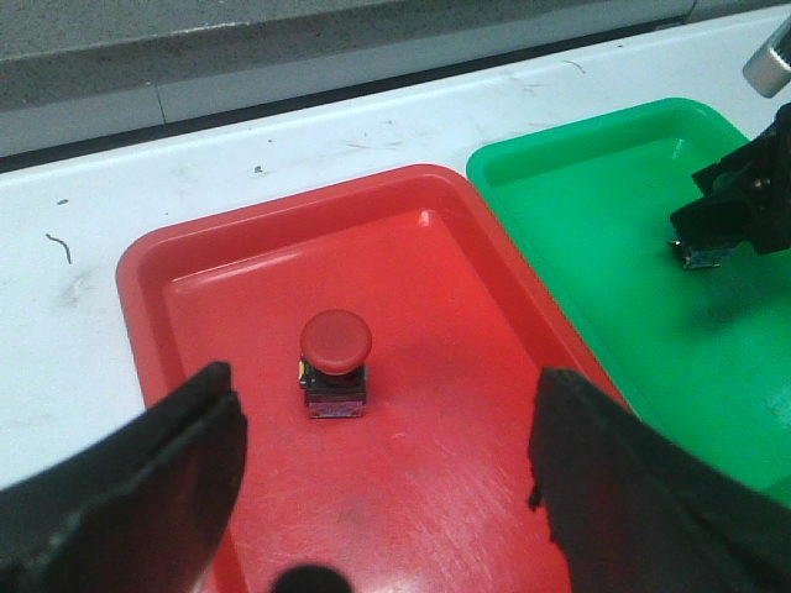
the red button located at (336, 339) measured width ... 3.6 centimeters
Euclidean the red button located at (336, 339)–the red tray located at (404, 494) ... 10.4 centimeters
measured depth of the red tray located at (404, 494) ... 35.1 centimeters
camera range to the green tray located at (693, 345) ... 43.3 centimeters
